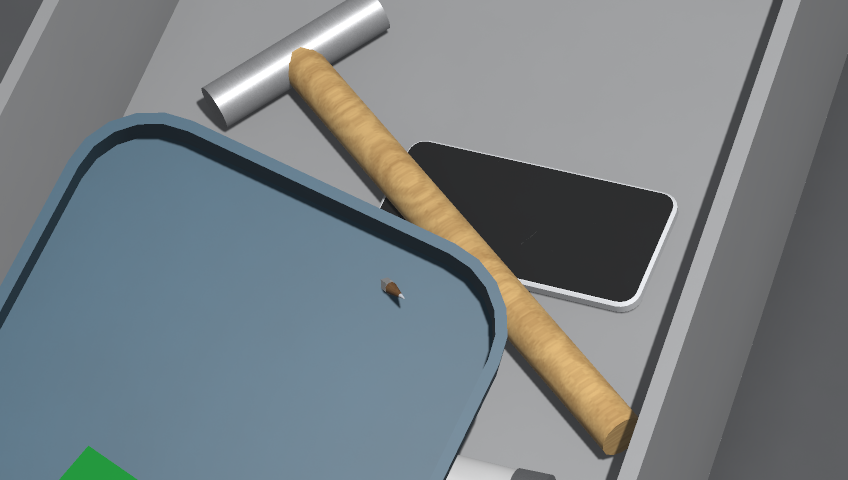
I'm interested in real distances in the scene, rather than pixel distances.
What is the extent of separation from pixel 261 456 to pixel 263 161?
146mm

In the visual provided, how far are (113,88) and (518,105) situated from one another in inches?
9.04

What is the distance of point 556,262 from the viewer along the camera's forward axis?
1.593m

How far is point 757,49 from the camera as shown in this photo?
166.4 centimetres

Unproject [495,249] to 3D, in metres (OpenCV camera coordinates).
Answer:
(0.038, 0.005, 1.605)

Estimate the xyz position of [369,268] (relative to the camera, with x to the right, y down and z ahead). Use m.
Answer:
(-0.027, 0.014, 1.497)

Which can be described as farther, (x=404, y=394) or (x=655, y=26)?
(x=655, y=26)

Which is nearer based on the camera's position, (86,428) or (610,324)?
(86,428)

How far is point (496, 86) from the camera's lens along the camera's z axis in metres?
1.681

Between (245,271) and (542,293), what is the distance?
0.588 feet

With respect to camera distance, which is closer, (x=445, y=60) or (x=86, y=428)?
(x=86, y=428)

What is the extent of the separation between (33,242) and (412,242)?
186 millimetres

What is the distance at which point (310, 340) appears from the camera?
1.485 m

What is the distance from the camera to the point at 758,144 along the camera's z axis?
1493mm

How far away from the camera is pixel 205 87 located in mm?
1686

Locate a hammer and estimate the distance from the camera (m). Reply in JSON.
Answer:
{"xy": [415, 196], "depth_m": 1.614}

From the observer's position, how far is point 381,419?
58.09 inches

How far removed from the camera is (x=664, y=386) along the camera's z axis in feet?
4.608
